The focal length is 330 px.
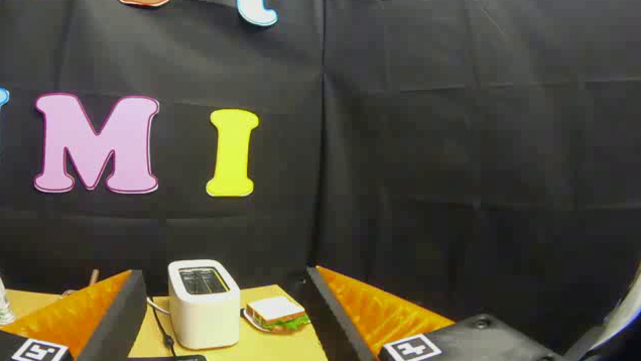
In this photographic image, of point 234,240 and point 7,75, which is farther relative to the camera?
point 234,240

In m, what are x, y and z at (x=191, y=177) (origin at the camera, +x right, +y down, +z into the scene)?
(-0.403, -0.003, 0.968)

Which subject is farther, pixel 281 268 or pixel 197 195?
pixel 281 268

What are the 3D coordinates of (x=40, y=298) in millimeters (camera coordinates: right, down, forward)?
(-680, 409, 565)

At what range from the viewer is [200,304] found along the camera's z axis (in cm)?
53.4

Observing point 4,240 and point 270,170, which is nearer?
point 4,240

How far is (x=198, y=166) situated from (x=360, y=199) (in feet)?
1.841

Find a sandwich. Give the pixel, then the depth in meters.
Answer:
(276, 312), 0.681 meters

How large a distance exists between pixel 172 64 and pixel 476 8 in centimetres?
107.1

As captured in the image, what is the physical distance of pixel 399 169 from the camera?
104.2cm

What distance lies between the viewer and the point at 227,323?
1.856ft

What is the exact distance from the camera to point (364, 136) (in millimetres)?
1130

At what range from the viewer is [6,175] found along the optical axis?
59.6 centimetres

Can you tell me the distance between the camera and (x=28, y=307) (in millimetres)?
506

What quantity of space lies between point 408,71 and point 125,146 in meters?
0.967

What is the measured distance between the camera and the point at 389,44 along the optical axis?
1.085 meters

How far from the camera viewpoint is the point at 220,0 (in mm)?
975

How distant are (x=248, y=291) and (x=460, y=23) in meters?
1.163
